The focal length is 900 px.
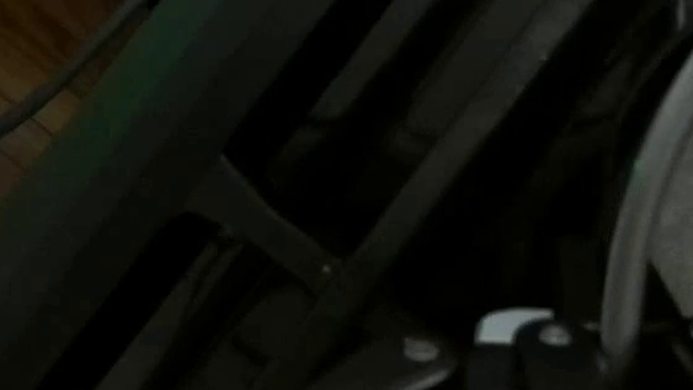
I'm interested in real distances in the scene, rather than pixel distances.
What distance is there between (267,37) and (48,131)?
1.038 m

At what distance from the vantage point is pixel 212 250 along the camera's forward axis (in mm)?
240

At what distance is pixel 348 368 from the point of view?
11.8cm

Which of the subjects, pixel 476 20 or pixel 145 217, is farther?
pixel 476 20

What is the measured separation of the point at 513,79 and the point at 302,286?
0.231ft

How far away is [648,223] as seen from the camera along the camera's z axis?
5.00 inches

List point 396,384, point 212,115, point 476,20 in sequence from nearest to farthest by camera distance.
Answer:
point 396,384
point 212,115
point 476,20

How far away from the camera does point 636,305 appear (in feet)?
0.422

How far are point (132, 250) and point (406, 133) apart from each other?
0.078m

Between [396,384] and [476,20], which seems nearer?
[396,384]

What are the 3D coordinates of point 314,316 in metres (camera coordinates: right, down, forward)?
(-0.007, 0.028, 0.208)

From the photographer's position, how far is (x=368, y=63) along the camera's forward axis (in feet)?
0.798

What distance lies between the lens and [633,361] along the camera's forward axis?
129 mm

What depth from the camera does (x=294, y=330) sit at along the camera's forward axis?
8.89 inches

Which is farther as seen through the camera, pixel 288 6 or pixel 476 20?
pixel 476 20

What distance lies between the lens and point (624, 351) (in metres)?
0.127

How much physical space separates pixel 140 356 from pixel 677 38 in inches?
6.71

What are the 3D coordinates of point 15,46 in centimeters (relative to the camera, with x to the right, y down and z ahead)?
(-41.9, -19.0, 119.7)

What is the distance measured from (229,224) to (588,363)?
115 millimetres

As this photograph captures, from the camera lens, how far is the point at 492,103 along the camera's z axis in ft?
0.676

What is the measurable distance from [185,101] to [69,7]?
1.043 metres

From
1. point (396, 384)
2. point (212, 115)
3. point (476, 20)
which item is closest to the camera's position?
point (396, 384)

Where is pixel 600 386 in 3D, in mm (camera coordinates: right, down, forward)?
(31, 23, 106)
